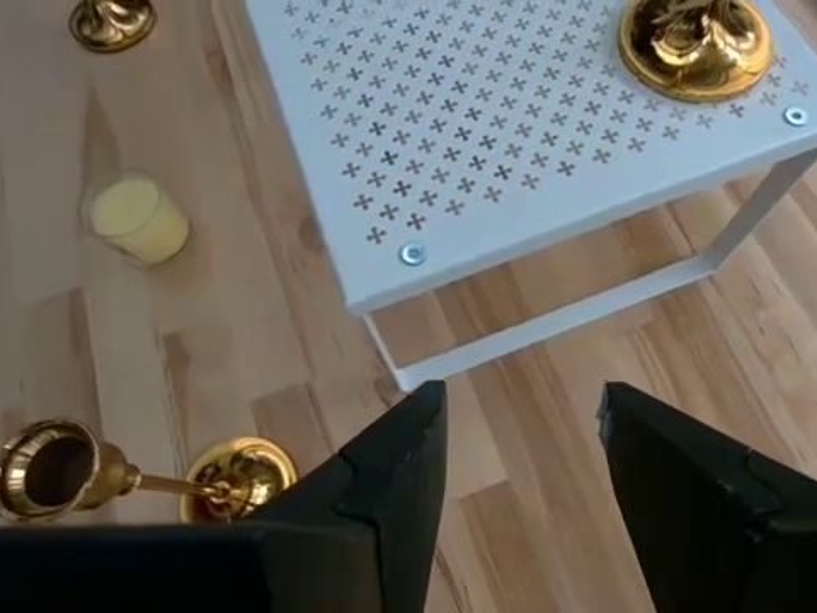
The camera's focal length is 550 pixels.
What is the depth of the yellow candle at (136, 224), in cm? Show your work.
Real span ≈ 4.5 cm
Edge pixels: (115, 246), (167, 194)
Apparent span = √((167 - 115)² + (246 - 194)²) = 74 px
Distance = focal length · real span / apparent span = 550 · 4.5 / 74 = 33.4 cm
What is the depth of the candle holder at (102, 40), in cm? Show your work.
Real span ≈ 6.6 cm
Edge pixels: (70, 26), (152, 26)
Apparent span = 152 - 70 = 82 px
Distance = focal length · real span / apparent span = 550 · 6.6 / 82 = 44.3 cm
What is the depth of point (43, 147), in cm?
41.7
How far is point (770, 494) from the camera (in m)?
0.06
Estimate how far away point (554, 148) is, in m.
0.23
